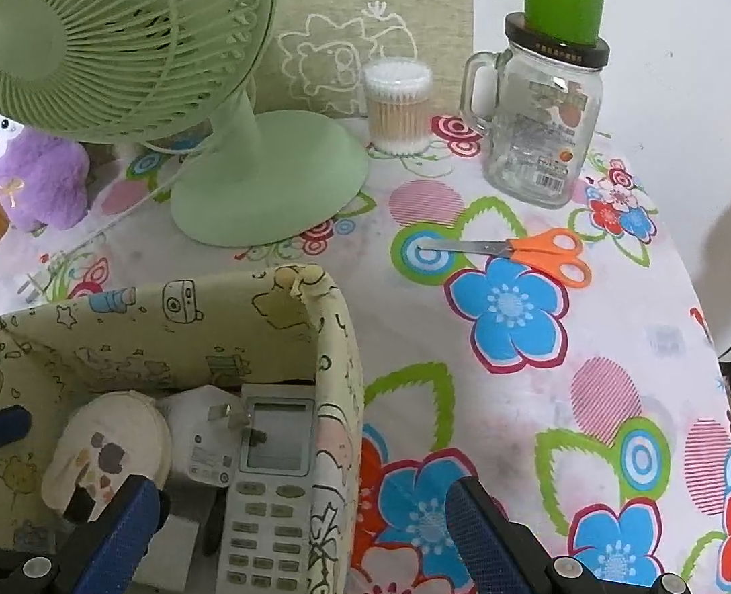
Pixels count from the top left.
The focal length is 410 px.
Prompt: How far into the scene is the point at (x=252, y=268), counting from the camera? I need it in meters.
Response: Roughly 0.287 meters from the viewpoint.

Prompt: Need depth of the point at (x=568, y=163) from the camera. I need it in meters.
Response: The point at (x=568, y=163) sits about 0.264 meters away.

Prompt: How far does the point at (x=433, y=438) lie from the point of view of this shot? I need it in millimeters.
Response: It's 212 millimeters away.

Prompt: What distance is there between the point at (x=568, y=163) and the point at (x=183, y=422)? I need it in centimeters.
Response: It comes to 29.5 centimeters.

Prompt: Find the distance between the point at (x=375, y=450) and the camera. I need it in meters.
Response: 0.210 meters or so.

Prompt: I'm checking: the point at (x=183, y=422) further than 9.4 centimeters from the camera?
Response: yes

